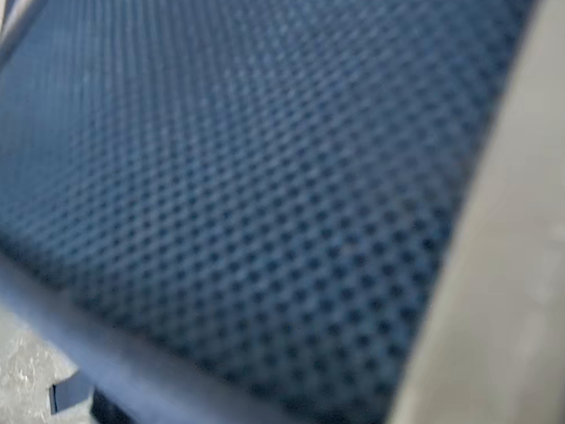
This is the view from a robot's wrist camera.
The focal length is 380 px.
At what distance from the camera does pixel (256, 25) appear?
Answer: 0.058 metres
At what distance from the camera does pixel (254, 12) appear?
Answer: 0.059 metres
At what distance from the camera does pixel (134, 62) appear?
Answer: 0.066 metres
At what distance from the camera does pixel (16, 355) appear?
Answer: 0.442 metres
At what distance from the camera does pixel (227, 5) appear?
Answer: 0.062 metres
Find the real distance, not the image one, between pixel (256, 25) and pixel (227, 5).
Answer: 0.007 metres
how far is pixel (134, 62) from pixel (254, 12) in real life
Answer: 0.023 metres
